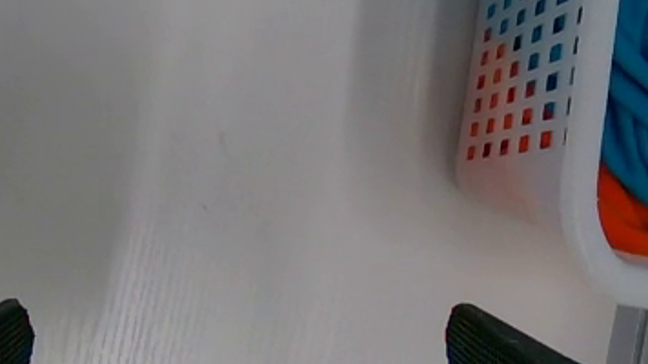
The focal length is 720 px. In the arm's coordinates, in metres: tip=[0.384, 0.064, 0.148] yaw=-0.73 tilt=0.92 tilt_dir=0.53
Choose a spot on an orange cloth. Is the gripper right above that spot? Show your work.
Orange cloth: pixel (641, 232)
Where the gripper would land: (111, 275)
Gap right in the picture: about 0.194 m
Gap up in the picture: about 0.019 m
Picture right, in the arm's axes = (cos(yaw), sin(yaw)) = (cos(-0.73), sin(-0.73)) = (0.745, -0.667)
Picture up, in the arm's axes = (-sin(yaw), cos(yaw)) = (0.667, 0.745)
Move = gap right * picture right + gap up * picture up = 0.194 * (0.745, -0.667) + 0.019 * (0.667, 0.745) = (0.157, -0.115) m
New position = tip + move = (0.384, 0.064) + (0.157, -0.115) = (0.541, -0.051) m
Length of the move = sqrt(0.157^2 + (-0.115)^2) = 0.195 m
Lined up (within 0.02 m)? 0.195 >= 0.02, so no
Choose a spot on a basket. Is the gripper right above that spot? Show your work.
Basket: pixel (541, 64)
Where the gripper would land: (111, 275)
Gap right in the picture: about 0.142 m
Gap up in the picture: about 0.079 m
Picture right, in the arm's axes = (cos(yaw), sin(yaw)) = (cos(-0.73), sin(-0.73)) = (0.745, -0.667)
Picture up, in the arm's axes = (-sin(yaw), cos(yaw)) = (0.667, 0.745)
Move = gap right * picture right + gap up * picture up = 0.142 * (0.745, -0.667) + 0.079 * (0.667, 0.745) = (0.158, -0.036) m
New position = tip + move = (0.384, 0.064) + (0.158, -0.036) = (0.542, 0.028) m
Length of the move = sqrt(0.158^2 + (-0.036)^2) = 0.162 m
Lined up (within 0.02 m)? 0.162 >= 0.02, so no
